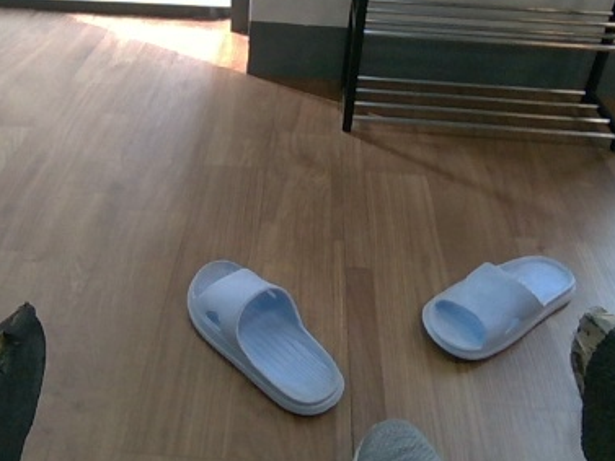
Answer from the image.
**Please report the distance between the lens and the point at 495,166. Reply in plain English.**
Depth: 111.7 centimeters.

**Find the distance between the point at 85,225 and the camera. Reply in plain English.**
Approximately 90.7 centimeters.

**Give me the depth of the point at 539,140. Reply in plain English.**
The point at 539,140 sits about 120.3 centimeters away.

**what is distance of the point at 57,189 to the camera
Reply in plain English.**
Its depth is about 97.3 centimeters.

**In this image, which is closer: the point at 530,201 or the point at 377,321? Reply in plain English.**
That's the point at 377,321.

